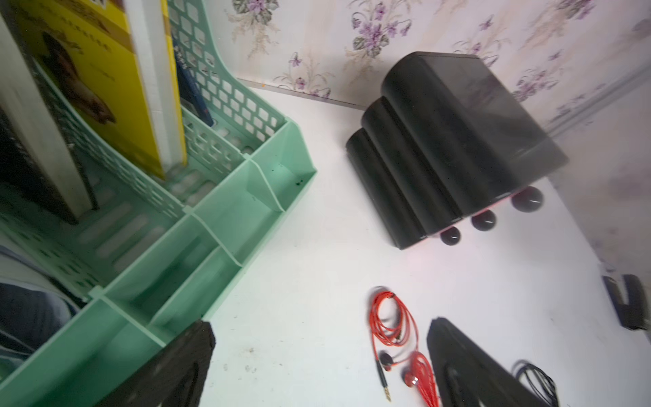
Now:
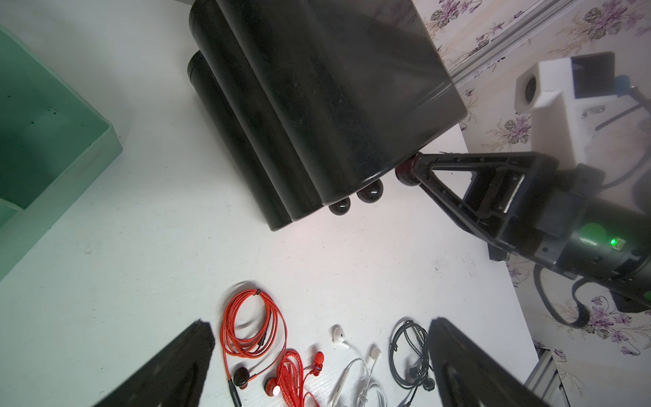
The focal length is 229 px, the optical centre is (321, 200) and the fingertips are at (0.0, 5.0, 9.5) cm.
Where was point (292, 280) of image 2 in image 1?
[416, 294]
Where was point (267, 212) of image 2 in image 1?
[396, 234]
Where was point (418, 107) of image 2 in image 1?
[525, 152]
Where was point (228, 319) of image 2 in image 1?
[374, 312]
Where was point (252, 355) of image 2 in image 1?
[393, 344]
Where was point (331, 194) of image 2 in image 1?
[470, 206]
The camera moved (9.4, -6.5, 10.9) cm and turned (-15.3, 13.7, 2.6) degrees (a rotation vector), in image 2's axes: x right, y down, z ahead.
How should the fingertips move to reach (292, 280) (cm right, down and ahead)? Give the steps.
Same point in image 1: (416, 294)
Lens distortion: small
Without the rotation = (416, 294) rotated by (15.3, -13.7, -2.6) degrees = (355, 222)
Disparity in x = 355 - 292 = 63 px
Pixels from centre = 355 - 321 = 34 px
Depth = (focal length × move right - pixels from centre × move ahead) / disparity = (229 × 9.4 - 34 × 10.9) / 63 = (2152.6 - 370.6) / 63 = 1782 / 63 = 28.3 cm
Right of the camera ≈ -3.6 cm
Down from the camera ≈ 9.3 cm
Offset = (right, down, depth) - fingertips = (-3.6, 9.3, 28.3) - (0.0, 5.0, 9.5) = (-3.6, 4.3, 18.8) cm
Between the fingers? no
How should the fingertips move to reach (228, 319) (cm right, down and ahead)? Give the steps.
Same point in image 1: (374, 312)
Lens distortion: small
Without the rotation = (374, 312) rotated by (15.3, -13.7, -2.6) degrees = (319, 240)
Disparity in x = 319 - 228 = 91 px
Pixels from centre = 319 - 321 = -2 px
Depth = (focal length × move right - pixels from centre × move ahead) / disparity = (229 × 9.4 - (-2) × 10.9) / 91 = (2152.6 - (-21.8)) / 91 = 2174.4 / 91 = 23.9 cm
Right of the camera ≈ -9.7 cm
Down from the camera ≈ 11.6 cm
Offset = (right, down, depth) - fingertips = (-9.7, 11.6, 23.9) - (0.0, 5.0, 9.5) = (-9.7, 6.6, 14.4) cm
Between the fingers? no
